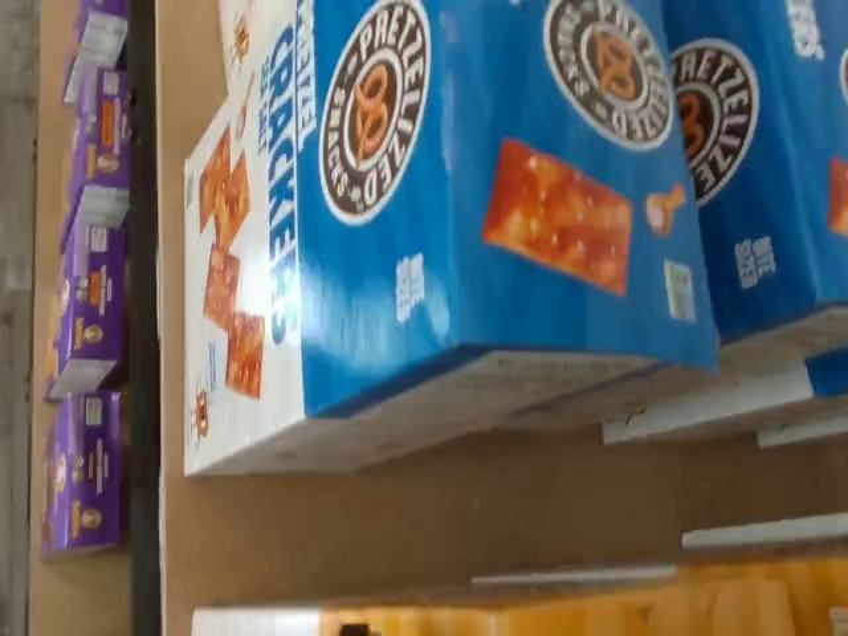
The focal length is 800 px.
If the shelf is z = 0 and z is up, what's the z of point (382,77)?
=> Roughly 0.183m.
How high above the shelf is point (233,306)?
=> Roughly 0.075m.
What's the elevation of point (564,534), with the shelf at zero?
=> Roughly 0.000m.
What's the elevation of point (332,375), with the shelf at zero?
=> Roughly 0.153m.
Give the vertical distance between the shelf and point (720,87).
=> Roughly 0.191m.
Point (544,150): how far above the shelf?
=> Roughly 0.216m.
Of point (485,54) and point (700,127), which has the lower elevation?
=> Point (700,127).
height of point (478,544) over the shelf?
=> Roughly 0.000m.
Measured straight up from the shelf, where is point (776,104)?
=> Roughly 0.208m.
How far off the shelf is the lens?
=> Roughly 0.333m.
